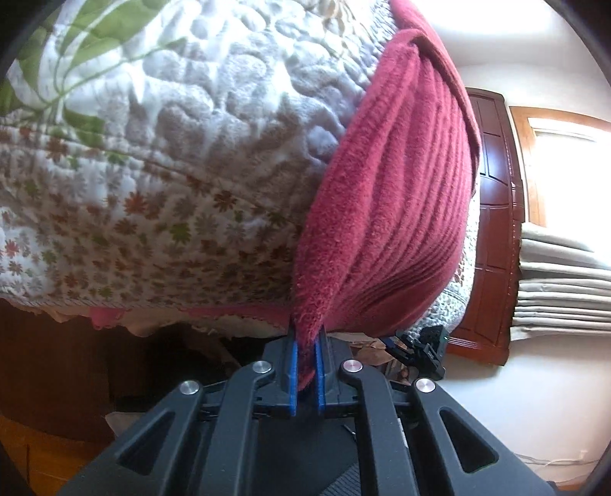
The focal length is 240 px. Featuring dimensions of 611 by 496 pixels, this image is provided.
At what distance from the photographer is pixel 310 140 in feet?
0.426

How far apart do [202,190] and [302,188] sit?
0.206ft

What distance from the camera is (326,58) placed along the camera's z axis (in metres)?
0.101

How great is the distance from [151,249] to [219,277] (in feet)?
0.211

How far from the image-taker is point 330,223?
0.377ft

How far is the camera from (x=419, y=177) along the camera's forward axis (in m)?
0.154

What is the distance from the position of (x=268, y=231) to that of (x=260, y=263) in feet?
0.112

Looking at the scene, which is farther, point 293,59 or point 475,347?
point 475,347

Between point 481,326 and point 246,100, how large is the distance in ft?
4.253

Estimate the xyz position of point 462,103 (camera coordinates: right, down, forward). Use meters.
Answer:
(0.195, -0.185, 0.204)

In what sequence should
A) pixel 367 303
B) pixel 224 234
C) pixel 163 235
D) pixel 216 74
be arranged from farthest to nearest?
pixel 367 303, pixel 224 234, pixel 163 235, pixel 216 74

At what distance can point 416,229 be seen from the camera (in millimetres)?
176

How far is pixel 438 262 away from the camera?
0.819 ft

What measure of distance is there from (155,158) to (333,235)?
0.323 ft

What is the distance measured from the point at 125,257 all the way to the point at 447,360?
4.269 feet

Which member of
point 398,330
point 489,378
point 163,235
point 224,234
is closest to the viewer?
point 163,235

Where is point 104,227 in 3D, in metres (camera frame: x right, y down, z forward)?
(-0.118, -0.014, 0.100)

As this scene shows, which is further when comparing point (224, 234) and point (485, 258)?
point (485, 258)

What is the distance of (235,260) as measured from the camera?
0.171 m

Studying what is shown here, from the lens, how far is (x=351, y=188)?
0.114 m

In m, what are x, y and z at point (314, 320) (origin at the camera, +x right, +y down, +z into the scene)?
(0.004, 0.034, 0.107)

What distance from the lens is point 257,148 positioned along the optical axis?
119 millimetres

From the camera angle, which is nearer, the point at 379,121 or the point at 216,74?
the point at 216,74
